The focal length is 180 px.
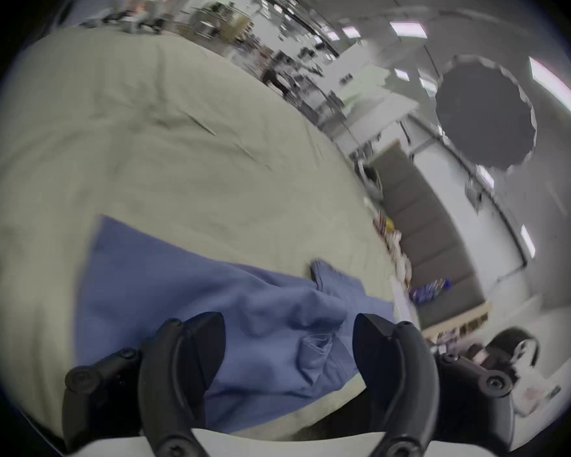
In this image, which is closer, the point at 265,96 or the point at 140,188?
the point at 140,188

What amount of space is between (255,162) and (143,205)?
190mm

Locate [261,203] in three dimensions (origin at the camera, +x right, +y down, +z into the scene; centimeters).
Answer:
(-3.2, -3.3, 23.9)

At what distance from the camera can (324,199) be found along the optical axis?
1.341 ft

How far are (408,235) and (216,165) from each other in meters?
0.972

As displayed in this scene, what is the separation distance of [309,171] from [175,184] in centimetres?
34.2

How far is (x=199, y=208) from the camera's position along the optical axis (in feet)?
0.545

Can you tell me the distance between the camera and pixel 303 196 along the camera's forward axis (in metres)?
0.338

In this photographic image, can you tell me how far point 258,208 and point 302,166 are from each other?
240 millimetres

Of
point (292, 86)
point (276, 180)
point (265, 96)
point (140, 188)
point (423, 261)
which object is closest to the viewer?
point (140, 188)

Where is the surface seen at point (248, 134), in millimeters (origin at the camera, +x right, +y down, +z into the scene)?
(-70, -178, 315)

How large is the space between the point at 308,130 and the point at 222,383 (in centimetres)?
84.3

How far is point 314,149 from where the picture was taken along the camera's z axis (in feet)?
1.971

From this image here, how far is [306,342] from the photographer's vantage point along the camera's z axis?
0.160 metres

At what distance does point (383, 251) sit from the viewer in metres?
0.601

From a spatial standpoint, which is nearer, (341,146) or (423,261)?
(423,261)

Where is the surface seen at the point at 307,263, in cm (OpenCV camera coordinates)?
(3.0, 4.7, 24.4)

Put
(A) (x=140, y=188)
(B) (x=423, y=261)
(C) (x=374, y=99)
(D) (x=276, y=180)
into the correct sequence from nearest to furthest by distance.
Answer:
(A) (x=140, y=188)
(D) (x=276, y=180)
(B) (x=423, y=261)
(C) (x=374, y=99)

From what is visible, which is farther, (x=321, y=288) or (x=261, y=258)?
(x=321, y=288)

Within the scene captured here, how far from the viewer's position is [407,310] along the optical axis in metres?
0.521

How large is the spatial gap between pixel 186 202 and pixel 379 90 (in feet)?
14.473

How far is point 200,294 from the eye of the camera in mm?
132

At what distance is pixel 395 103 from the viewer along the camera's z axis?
7.500ft
